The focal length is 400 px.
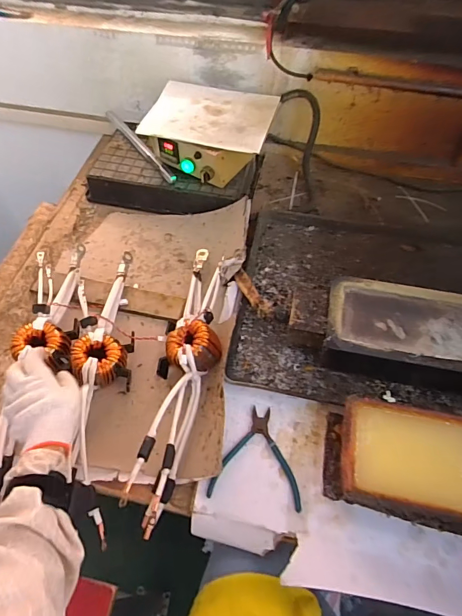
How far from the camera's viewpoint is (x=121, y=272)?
753 mm

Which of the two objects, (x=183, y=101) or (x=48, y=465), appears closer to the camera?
(x=48, y=465)

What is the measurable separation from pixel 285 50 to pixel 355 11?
0.14 metres

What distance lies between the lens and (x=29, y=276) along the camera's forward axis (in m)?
0.79

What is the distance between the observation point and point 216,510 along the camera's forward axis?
54.0 centimetres

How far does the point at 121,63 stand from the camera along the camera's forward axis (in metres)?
0.92

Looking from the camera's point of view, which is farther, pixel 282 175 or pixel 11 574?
pixel 282 175

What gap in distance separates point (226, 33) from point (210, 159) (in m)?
0.29

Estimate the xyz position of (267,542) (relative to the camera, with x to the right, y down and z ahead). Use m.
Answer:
(0.049, 0.315, 0.532)

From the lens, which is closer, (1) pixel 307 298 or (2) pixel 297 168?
(1) pixel 307 298

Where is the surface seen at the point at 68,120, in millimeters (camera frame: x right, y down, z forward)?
(-446, -515, 1085)

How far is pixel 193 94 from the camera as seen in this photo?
87.0 centimetres

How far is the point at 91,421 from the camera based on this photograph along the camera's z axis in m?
0.64

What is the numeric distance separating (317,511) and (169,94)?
84.6 centimetres

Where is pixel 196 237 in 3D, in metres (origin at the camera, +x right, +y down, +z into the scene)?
(-0.072, -0.148, 0.827)

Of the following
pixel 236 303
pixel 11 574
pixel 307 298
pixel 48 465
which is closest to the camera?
pixel 11 574

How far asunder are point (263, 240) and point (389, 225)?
28.5 centimetres

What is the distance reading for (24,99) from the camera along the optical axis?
3.559ft

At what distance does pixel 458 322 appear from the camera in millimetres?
608

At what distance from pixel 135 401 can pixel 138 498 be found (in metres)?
0.15

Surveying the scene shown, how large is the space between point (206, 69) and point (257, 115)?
18.4 centimetres

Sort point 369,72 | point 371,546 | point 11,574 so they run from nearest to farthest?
point 11,574 < point 371,546 < point 369,72

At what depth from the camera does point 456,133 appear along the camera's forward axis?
2.837 feet
